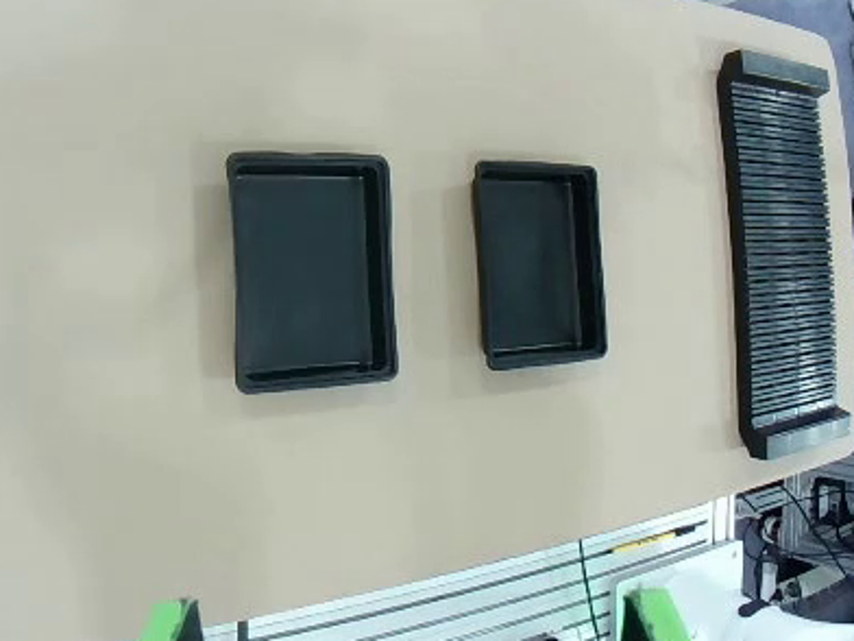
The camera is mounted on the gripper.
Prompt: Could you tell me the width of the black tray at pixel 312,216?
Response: Approx. 0.128 m.

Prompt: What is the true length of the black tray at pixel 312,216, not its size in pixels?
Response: Approx. 0.188 m.

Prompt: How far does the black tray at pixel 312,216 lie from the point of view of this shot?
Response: Approx. 0.651 m.

